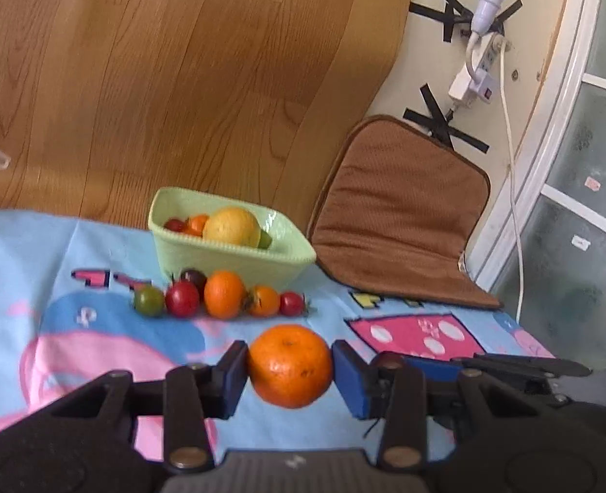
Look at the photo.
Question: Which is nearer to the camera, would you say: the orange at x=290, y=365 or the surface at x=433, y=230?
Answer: orange at x=290, y=365

